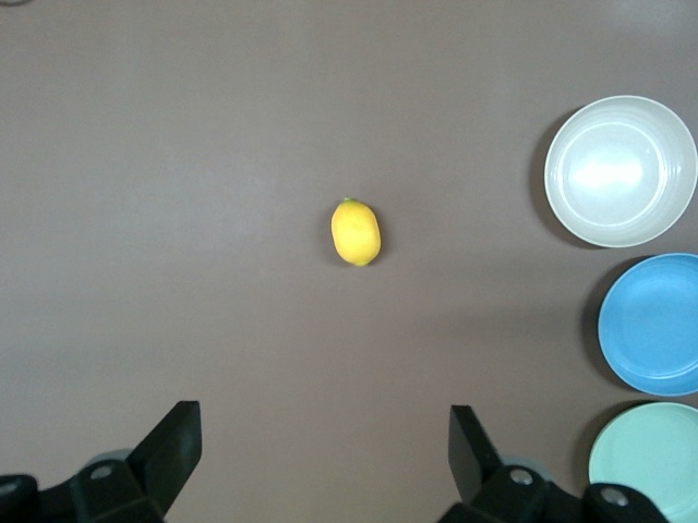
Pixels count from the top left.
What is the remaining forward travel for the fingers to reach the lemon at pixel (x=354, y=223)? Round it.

0.38 m.

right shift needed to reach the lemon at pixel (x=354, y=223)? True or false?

True.

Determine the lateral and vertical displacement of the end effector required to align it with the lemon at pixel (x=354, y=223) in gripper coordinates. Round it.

Right: 0.01 m, up: 0.08 m.

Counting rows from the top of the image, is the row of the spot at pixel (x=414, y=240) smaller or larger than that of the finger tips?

Smaller.

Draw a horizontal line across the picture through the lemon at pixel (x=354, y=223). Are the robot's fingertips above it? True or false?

False.

